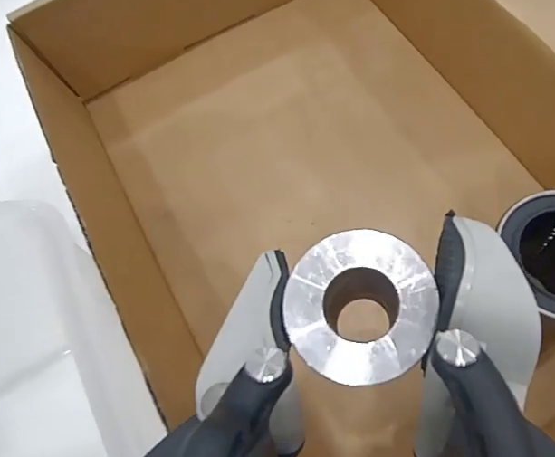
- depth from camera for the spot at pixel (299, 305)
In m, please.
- 0.106 m
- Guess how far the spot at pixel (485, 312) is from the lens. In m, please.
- 0.090 m
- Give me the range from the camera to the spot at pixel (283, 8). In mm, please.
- 311 mm
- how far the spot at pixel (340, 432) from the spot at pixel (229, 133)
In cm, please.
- 18.2 cm
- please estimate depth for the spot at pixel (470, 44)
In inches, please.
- 8.9 in
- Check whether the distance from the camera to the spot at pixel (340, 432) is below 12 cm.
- no
